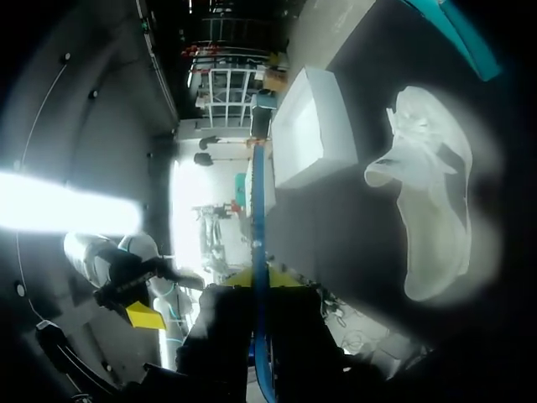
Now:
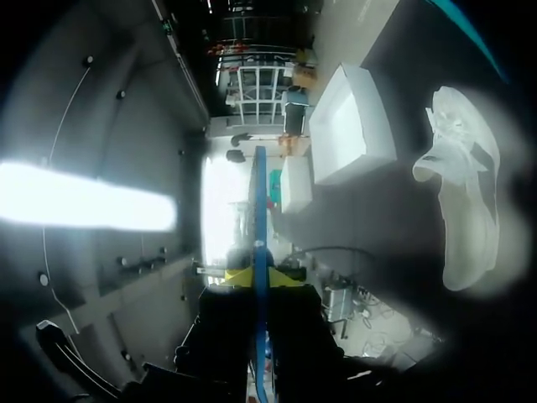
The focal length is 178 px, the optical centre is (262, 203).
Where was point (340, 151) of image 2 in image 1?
[300, 154]
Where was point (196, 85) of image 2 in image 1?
[167, 86]
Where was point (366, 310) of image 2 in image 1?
[339, 309]
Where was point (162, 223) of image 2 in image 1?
[129, 229]
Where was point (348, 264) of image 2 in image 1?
[313, 269]
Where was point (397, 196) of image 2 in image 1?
[357, 200]
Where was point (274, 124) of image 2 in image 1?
[243, 127]
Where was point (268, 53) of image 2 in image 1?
[241, 55]
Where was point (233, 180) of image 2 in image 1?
[201, 184]
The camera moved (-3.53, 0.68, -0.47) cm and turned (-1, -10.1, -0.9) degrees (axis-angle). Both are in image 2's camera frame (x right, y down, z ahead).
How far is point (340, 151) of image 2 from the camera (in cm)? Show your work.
Match in image 1: (300, 154)
Lens distortion: too large to triangulate
Estimated depth ≈ 62.1 cm
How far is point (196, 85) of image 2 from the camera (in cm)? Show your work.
Match in image 1: (167, 86)
Lens distortion: too large to triangulate
Estimated depth ≈ 354.4 cm
